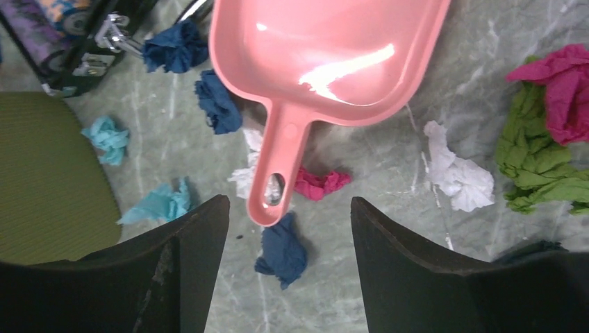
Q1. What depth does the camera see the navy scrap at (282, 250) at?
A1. 9.5 inches

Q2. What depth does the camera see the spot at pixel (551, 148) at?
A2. 6.2 inches

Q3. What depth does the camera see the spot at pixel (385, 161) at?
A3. 8.2 inches

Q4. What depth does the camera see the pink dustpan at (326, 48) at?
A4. 7.9 inches

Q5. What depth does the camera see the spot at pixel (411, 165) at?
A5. 7.9 inches

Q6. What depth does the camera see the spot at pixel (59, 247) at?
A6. 11.3 inches

